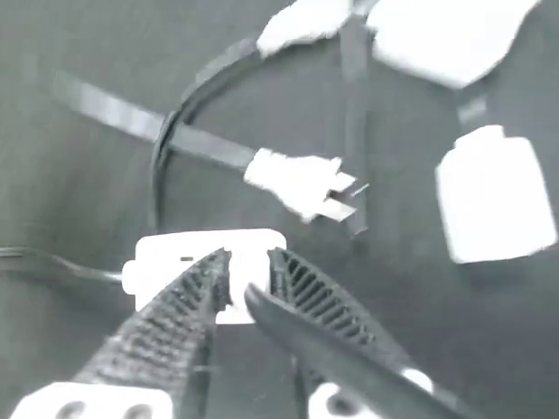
### Is the white block at (164, 266) more in the foreground than the loose plug at (301, 181)? Answer yes or no.
Yes

### What's the depth of pixel (182, 156) in this frame?
8.2 inches

### Is pixel (321, 310) nearer the camera than pixel (231, 203), or is it the reverse?
Pixel (321, 310)

